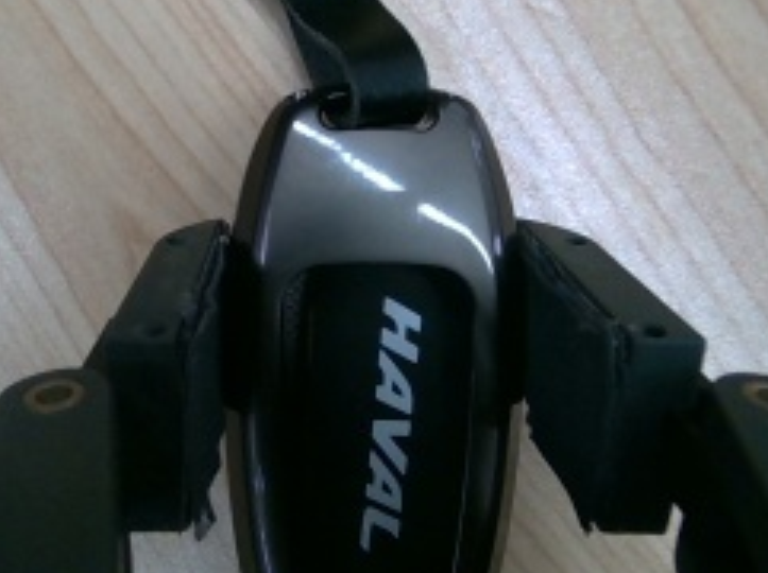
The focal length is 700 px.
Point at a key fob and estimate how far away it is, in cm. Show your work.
Position in the image: (371, 396)
Opposite edges: (234, 353), (498, 353)
Size in pixels = 498 - 234 = 264 px
Real size ≈ 3.1 cm
Depth = focal length * real size / size in pixels = 700 * 3.1 / 264 = 8.2 cm
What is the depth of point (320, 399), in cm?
8.2
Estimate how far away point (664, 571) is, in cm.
11.1
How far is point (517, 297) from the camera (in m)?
0.084
